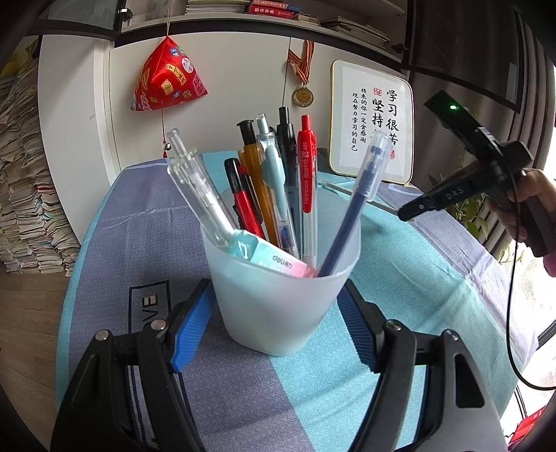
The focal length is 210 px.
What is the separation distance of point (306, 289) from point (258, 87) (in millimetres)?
617

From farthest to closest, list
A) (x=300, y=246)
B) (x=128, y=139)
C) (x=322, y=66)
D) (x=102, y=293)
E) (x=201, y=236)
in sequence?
(x=322, y=66), (x=128, y=139), (x=201, y=236), (x=102, y=293), (x=300, y=246)

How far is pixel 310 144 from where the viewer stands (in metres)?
0.102

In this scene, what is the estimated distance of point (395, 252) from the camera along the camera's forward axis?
8.92 inches

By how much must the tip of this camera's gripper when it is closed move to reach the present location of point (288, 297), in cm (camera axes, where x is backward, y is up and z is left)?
(5.0, 0.7, -0.4)

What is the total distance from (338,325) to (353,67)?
44.3cm

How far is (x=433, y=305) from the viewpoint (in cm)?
16.5

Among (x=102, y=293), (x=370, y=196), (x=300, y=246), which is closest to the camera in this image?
(x=370, y=196)

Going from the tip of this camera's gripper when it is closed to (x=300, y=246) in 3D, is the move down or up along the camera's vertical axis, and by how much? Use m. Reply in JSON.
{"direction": "up", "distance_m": 0.025}

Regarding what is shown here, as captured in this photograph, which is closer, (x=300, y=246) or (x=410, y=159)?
(x=300, y=246)

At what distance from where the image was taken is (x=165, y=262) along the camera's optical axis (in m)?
0.180

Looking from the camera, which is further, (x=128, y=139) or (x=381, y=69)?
(x=381, y=69)

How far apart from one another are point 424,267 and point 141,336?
271 millimetres

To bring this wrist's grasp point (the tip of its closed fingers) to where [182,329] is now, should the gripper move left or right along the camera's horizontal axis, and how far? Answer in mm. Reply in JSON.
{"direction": "left", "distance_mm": 38}

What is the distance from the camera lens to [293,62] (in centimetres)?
48.5

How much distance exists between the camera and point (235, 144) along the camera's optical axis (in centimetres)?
60.8

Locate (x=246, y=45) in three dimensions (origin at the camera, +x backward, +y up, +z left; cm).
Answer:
(-42.2, 50.1, 9.0)

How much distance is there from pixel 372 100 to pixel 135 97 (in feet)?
1.809

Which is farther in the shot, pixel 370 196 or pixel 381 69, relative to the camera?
pixel 381 69

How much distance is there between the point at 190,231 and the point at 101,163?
0.489 m

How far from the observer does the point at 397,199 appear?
33.3cm

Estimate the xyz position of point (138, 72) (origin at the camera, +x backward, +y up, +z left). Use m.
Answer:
(-0.359, 0.412, 0.374)

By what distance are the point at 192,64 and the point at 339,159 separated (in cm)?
42.7

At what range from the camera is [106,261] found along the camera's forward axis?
6.46 inches

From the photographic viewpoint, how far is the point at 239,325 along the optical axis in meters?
0.108

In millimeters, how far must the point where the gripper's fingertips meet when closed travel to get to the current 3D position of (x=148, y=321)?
108

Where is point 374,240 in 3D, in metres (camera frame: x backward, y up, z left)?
(-0.240, -0.016, -0.115)
